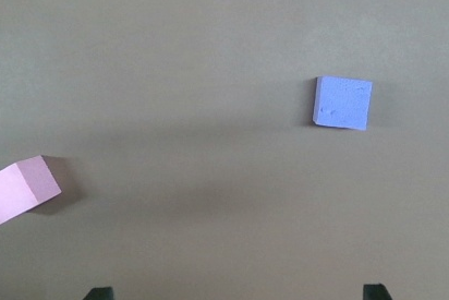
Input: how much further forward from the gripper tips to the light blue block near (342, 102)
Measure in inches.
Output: 13.7 in
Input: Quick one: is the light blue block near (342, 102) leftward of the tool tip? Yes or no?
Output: no
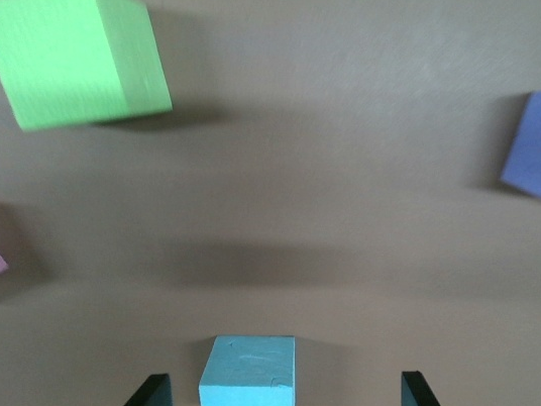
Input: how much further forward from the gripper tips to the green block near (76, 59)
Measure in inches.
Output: 1.6 in
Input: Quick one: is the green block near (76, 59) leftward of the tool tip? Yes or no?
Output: yes
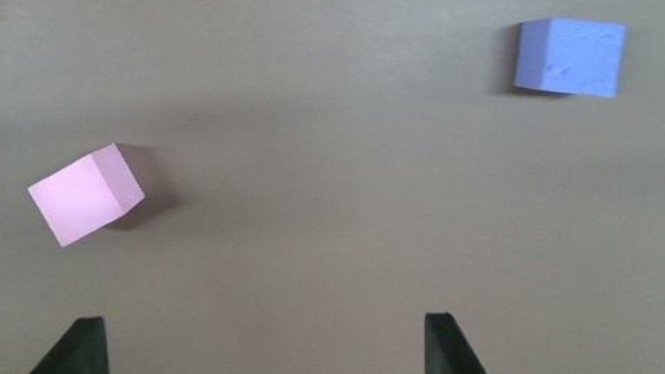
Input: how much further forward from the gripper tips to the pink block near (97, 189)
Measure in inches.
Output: 11.3 in
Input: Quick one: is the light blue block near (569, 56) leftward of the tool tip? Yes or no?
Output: no
